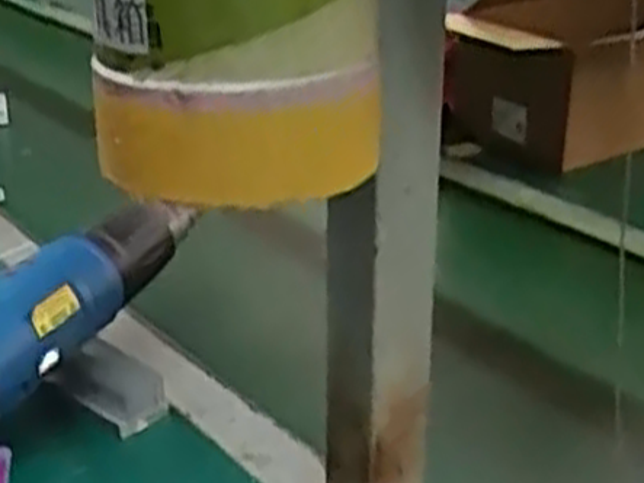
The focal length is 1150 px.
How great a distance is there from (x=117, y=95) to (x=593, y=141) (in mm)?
863

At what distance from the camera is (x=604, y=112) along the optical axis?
48.70 inches

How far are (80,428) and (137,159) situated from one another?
32.0cm

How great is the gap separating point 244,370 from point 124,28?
586 mm

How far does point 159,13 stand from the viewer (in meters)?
0.45

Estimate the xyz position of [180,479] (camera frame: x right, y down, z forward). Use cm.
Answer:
(-8.8, 14.9, 71.9)

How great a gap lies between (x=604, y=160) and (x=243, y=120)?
2.806 feet

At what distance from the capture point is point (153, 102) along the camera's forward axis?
468 millimetres

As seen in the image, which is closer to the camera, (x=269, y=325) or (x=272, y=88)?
(x=272, y=88)

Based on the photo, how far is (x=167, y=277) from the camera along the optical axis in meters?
0.92

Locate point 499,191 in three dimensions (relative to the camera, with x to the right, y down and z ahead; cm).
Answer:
(17.2, -4.9, 113.8)

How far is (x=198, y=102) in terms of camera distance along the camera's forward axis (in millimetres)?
460

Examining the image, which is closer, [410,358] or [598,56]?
[410,358]

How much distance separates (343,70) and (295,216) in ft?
1.58

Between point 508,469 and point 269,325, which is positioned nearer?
point 508,469

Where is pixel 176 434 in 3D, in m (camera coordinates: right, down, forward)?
(-0.097, 0.129, 0.768)

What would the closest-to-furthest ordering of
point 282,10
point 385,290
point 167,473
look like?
1. point 282,10
2. point 385,290
3. point 167,473

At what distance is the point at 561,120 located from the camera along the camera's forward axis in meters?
1.21

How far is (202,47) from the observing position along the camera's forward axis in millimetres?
451

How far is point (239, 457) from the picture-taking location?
0.74 m

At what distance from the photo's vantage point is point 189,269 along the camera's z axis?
0.93 m

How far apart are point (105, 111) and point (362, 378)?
0.21 metres

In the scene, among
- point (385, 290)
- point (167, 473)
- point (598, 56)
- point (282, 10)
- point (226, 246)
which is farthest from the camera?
point (598, 56)
